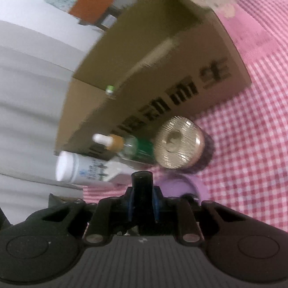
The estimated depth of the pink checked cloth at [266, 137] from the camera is 128 mm.
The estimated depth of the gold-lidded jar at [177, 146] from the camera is 159 mm.
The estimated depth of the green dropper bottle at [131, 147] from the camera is 198 mm.
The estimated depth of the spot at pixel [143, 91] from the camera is 153 mm.
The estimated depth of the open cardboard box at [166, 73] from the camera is 134 mm.
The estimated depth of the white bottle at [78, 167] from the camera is 238 mm.
